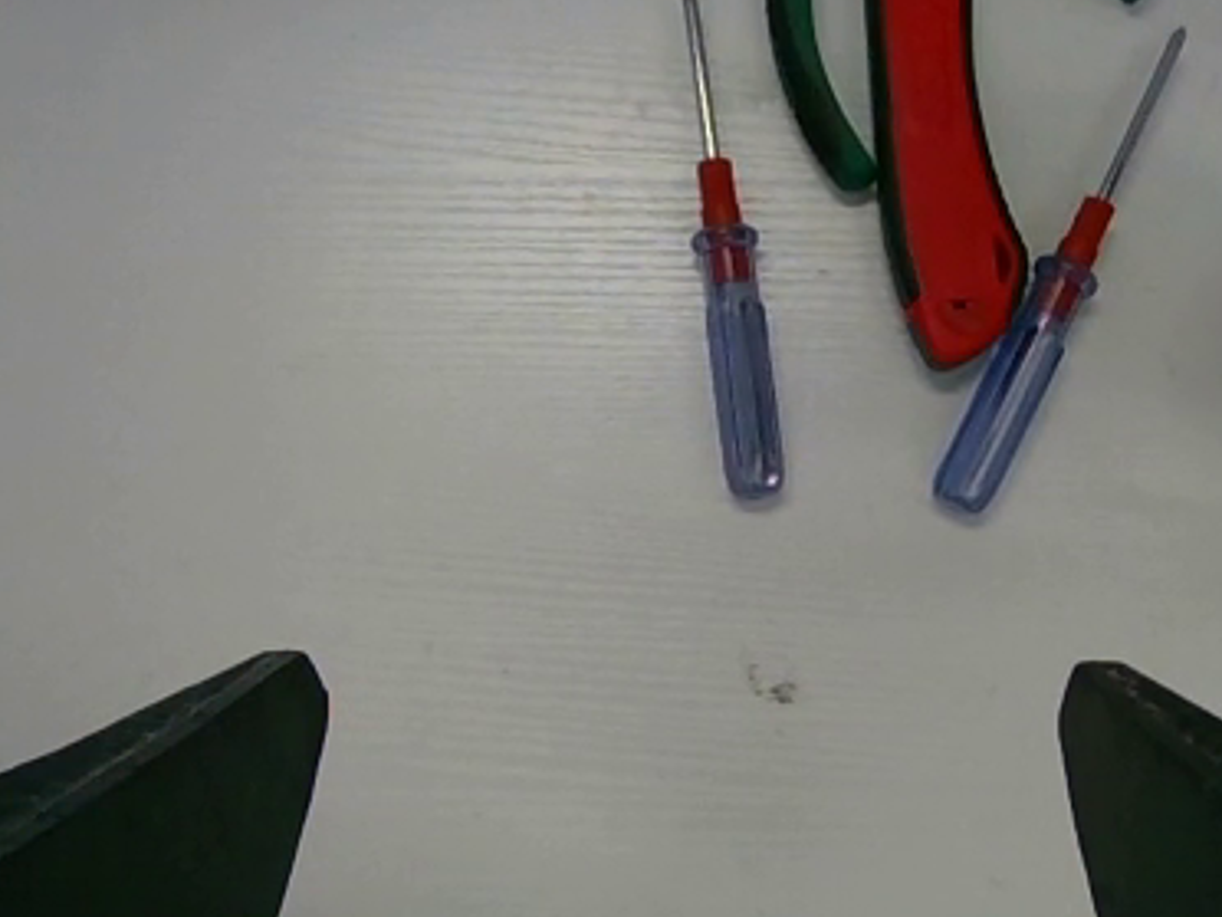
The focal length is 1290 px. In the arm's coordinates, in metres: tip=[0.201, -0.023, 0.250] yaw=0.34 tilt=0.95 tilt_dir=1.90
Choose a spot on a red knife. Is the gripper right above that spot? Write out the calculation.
Red knife: at (927, 142)
Going straight down, the gripper lands at: (704, 649)
Offset right in the picture ≈ 0.065 m
Offset up in the picture ≈ 0.149 m
Picture right, in the arm's axes = (cos(yaw), sin(yaw)) = (cos(0.34), sin(0.34)) = (0.943, 0.333)
Picture up, in the arm's axes = (-sin(yaw), cos(yaw)) = (-0.333, 0.943)
Move = offset right × picture right + offset up × picture up = 0.065 × (0.943, 0.333) + 0.149 × (-0.333, 0.943) = (0.012, 0.162) m
New position = tip + move = (0.201, -0.023) + (0.012, 0.162) = (0.213, 0.139) m
Distance to move = √(0.012² + 0.162²) = 0.162 m
Lined up (within 0.02 m)? 0.162 ≥ 0.02, so no
